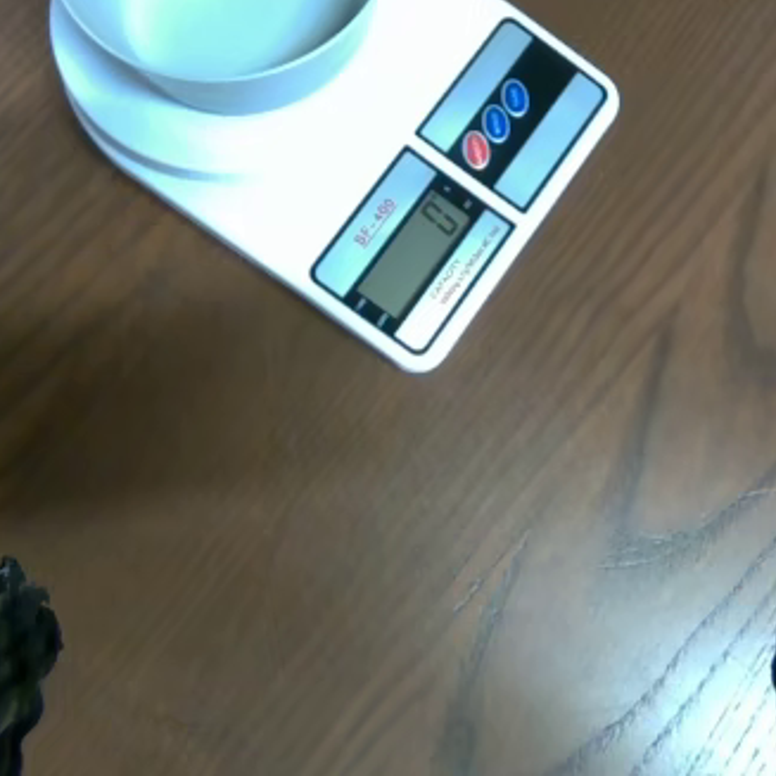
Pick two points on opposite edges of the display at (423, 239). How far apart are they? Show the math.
True span ≈ 5.1 cm
Endpoints: (376, 305), (450, 203)
Span in the image = √((450 - 376)² + (305 - 203)²) = 126 px
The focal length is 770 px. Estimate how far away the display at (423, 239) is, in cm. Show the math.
Distance from the camera = focal length × true span / span in the image = 770 × 5.1 / 126 = 31.2 cm
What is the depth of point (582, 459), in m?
0.309
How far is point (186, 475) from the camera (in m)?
0.302
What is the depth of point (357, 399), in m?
0.310
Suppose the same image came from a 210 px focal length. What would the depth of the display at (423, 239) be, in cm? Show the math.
Distance from the camera = focal length × true span / span in the image = 210 × 5.1 / 126 = 8.5 cm
